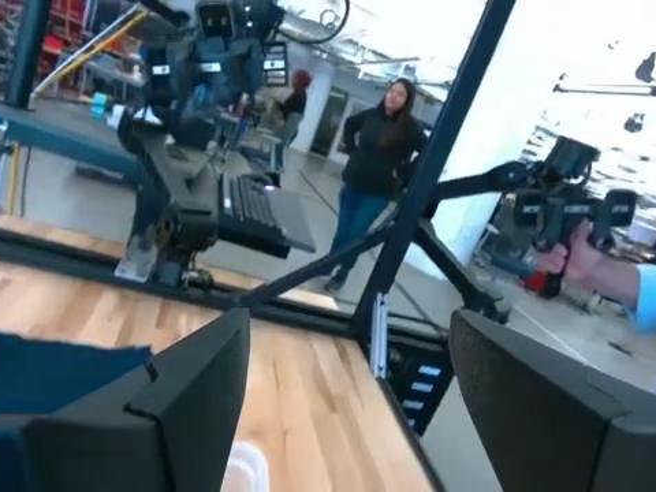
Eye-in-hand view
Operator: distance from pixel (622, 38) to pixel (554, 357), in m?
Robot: 4.723 m
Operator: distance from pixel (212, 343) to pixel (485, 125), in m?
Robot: 4.053 m
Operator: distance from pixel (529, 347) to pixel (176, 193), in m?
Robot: 0.562 m
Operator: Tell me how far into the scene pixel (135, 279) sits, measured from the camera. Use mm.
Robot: 702 mm
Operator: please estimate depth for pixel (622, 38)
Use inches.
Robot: 147.7 in
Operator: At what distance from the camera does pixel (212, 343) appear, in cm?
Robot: 8.3 cm
